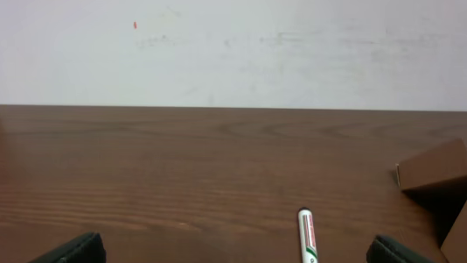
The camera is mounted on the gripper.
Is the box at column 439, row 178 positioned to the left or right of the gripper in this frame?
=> right
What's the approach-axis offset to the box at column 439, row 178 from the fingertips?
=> around 7 inches
